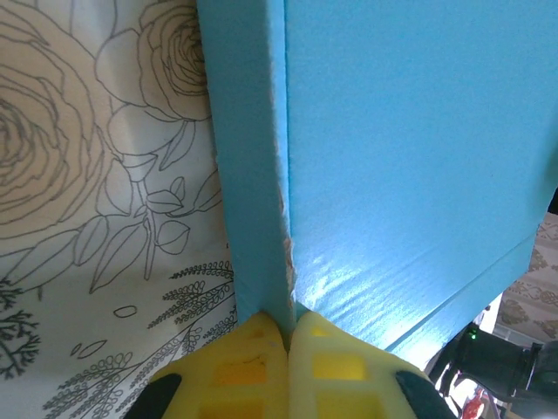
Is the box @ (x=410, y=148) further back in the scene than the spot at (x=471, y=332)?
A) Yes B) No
B) No
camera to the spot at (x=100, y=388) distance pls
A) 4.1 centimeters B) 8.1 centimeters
B) 8.1 centimeters
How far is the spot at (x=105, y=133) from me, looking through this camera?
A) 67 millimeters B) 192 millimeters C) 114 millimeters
A) 67 millimeters
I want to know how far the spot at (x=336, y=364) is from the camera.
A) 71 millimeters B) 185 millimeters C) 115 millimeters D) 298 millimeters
A) 71 millimeters
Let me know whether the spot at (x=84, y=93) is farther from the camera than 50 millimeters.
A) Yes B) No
A) Yes
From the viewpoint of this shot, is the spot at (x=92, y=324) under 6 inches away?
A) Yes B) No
A) Yes
